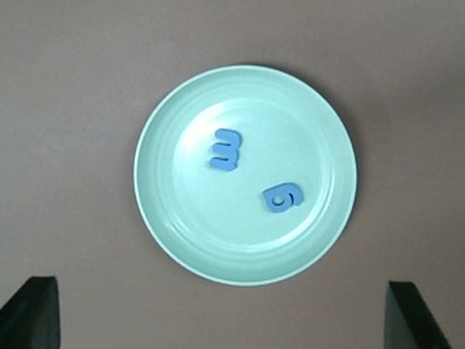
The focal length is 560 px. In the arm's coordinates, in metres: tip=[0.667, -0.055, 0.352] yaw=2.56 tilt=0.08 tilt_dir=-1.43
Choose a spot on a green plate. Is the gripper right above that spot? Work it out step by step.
Green plate: at (246, 163)
Where the gripper would land: (268, 155)
Gap right in the image ≈ -0.021 m
Gap up in the image ≈ -0.008 m
Image right, in the arm's axes = (cos(yaw), sin(yaw)) = (cos(2.56), sin(2.56)) = (-0.836, 0.549)
Image up, in the arm's axes = (-sin(yaw), cos(yaw)) = (-0.549, -0.836)
Move = gap right × image right + gap up × image up = -0.021 × (-0.836, 0.549) + (-0.008) × (-0.549, -0.836) = (0.022, -0.005) m
Goal = tip + move = (0.667, -0.055) + (0.022, -0.005) = (0.689, -0.060) m
Distance to move = √(0.022² + (-0.005)²) = 0.023 m
Lined up (within 0.02 m)? 0.023 ≥ 0.02, so no
